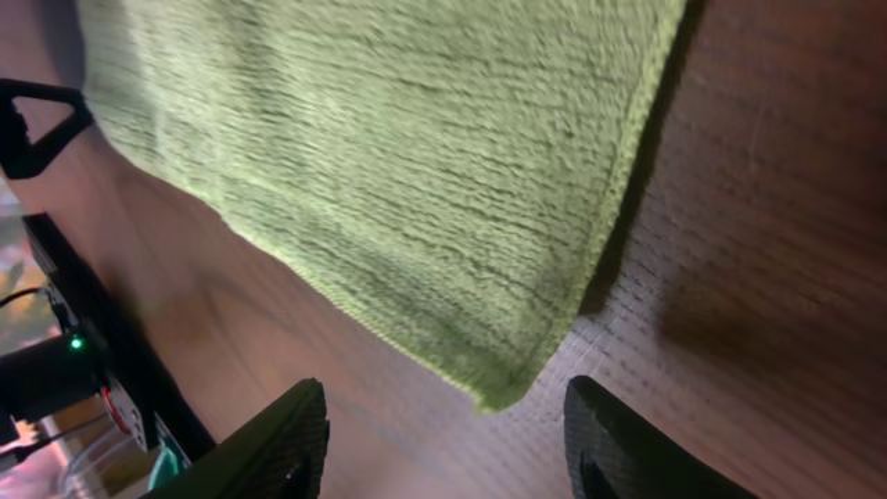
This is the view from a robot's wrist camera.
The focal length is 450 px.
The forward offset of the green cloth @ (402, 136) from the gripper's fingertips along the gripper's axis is 2.3 inches.
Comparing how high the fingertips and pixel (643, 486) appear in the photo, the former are higher.
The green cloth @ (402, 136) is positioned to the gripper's left.
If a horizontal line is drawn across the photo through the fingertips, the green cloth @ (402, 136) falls above it.
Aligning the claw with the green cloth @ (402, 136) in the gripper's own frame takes 0.4 inches left and 1.8 inches up.
